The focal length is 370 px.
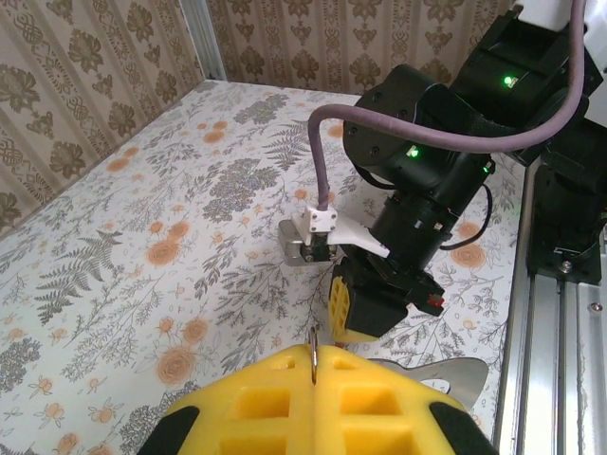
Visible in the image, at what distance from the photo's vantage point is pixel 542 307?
0.393 m

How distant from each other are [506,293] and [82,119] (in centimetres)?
74.7

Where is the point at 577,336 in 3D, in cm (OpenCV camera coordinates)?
(27.2, 10.8, 36.7)

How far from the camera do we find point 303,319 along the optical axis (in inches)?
16.37

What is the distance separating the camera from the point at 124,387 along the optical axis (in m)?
0.384

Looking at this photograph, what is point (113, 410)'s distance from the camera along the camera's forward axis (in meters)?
0.368

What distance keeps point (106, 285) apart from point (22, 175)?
0.973ft

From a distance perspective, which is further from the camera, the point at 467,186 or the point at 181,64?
the point at 181,64

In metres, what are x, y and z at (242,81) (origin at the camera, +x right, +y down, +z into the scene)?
(-0.165, -0.375, 0.945)

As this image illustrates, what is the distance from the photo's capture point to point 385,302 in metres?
0.303

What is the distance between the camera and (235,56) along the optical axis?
0.896m

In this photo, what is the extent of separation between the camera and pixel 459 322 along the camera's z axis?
391 millimetres

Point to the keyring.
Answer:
[311, 334]

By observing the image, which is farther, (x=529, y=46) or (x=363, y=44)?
(x=363, y=44)

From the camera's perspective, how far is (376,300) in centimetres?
29.8

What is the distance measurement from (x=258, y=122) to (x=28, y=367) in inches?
20.71

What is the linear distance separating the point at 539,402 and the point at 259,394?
1.186 feet

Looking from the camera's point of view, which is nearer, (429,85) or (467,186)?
(429,85)
